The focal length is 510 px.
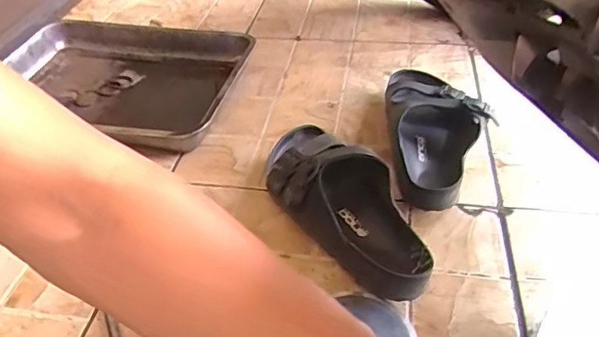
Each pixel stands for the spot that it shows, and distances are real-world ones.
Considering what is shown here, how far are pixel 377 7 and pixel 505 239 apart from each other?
24.35 inches

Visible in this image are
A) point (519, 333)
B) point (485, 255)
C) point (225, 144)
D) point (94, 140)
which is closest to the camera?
point (94, 140)

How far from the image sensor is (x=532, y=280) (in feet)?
1.660

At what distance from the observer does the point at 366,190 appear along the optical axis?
1.796 ft

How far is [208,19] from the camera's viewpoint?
42.44 inches

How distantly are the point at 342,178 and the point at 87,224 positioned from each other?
0.362 m

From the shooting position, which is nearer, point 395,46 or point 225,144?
point 225,144

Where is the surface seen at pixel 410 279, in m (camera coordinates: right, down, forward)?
(0.101, 0.101, 0.463)

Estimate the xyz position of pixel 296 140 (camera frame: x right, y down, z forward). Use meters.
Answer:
(-0.003, -0.036, 0.650)

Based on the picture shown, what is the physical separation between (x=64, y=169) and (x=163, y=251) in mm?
60

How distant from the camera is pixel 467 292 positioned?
0.499 m

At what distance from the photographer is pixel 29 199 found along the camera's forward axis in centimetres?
23.1

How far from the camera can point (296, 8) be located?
1067mm

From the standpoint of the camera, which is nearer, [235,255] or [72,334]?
[235,255]

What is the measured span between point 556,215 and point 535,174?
0.062 meters

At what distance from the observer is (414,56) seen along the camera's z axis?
0.884 metres

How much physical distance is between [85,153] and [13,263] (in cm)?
39.9

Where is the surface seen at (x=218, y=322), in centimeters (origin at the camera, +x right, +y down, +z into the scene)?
(-4.1, 7.8, 25.8)

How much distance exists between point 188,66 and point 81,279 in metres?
0.665

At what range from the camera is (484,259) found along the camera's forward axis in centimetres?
53.1

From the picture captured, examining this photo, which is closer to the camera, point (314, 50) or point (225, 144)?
point (225, 144)

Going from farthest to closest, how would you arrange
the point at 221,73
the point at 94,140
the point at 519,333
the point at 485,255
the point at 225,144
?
the point at 221,73, the point at 225,144, the point at 485,255, the point at 519,333, the point at 94,140

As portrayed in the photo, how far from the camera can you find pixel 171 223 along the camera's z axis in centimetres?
25.0
